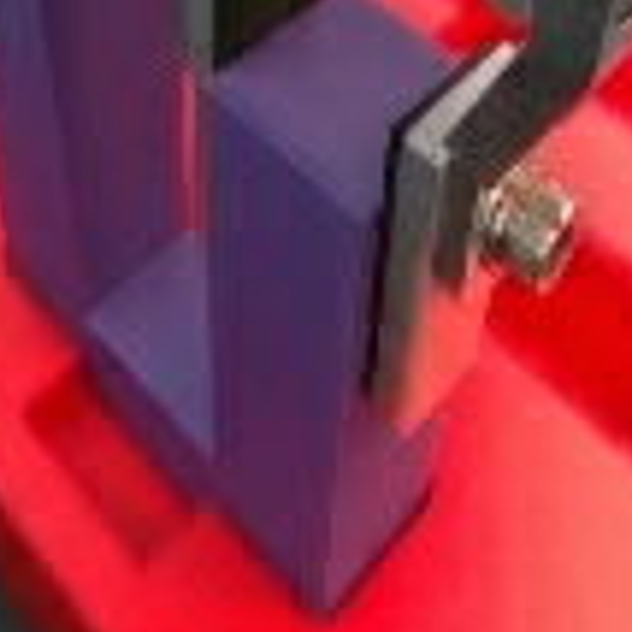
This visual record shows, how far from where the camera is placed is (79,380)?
204 mm

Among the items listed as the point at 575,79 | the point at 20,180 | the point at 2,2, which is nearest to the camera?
the point at 575,79

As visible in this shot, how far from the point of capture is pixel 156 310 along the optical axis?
200 mm

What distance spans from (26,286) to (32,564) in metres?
0.052

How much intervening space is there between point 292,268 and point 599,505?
0.286 feet

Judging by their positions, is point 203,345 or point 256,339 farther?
point 203,345

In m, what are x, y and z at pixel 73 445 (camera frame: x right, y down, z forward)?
(-0.053, 0.021, 0.199)

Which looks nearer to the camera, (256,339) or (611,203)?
(256,339)

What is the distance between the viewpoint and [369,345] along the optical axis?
135 mm

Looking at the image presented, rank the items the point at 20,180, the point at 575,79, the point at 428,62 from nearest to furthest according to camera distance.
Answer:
1. the point at 575,79
2. the point at 428,62
3. the point at 20,180

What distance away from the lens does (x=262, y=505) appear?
16.9cm

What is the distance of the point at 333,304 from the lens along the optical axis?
0.425 ft

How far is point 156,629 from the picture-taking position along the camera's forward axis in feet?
0.553

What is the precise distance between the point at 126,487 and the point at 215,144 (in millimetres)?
78

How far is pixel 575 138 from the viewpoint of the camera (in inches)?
9.60

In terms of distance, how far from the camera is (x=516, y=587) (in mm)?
176

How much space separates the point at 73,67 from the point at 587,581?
120mm

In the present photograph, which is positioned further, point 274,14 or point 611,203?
point 611,203

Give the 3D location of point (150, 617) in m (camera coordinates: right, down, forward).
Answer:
(-0.031, 0.043, 0.170)

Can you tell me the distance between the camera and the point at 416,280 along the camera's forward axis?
121 millimetres

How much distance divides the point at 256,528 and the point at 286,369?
38mm

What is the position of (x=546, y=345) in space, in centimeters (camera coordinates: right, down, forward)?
(6.1, 0.6, 25.0)
